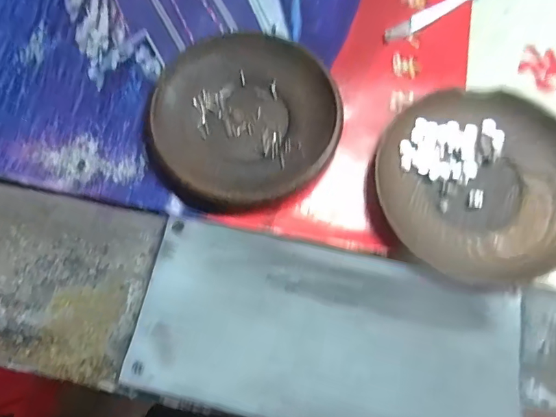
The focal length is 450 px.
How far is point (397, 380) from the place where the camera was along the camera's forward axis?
0.759 feet

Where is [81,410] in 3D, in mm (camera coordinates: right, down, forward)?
(-311, 320, 685)

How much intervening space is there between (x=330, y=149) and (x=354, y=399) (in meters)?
0.14

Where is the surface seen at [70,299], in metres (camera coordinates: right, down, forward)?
(-0.118, 0.052, 0.246)

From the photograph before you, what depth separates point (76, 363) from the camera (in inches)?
9.30

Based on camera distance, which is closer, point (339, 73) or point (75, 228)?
point (75, 228)

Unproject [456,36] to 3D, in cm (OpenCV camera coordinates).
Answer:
(11.7, -11.4, 30.4)

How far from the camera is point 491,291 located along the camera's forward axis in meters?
0.25

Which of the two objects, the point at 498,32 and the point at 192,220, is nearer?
the point at 192,220

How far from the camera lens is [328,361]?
0.763 feet

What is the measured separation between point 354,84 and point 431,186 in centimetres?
8.2

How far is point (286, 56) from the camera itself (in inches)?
11.25

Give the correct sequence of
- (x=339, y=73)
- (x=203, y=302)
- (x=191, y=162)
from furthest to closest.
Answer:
(x=339, y=73), (x=191, y=162), (x=203, y=302)

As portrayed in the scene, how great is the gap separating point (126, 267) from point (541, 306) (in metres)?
0.23

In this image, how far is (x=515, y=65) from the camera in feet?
0.98

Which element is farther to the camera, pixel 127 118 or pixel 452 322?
pixel 127 118

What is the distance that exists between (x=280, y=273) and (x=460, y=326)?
0.10 meters

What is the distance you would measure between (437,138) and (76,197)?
0.718ft

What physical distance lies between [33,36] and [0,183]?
0.11 meters

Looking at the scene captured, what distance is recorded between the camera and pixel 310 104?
27.5 cm

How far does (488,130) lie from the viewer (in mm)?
274

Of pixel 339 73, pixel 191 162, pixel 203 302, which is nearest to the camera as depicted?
pixel 203 302

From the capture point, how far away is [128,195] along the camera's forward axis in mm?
260
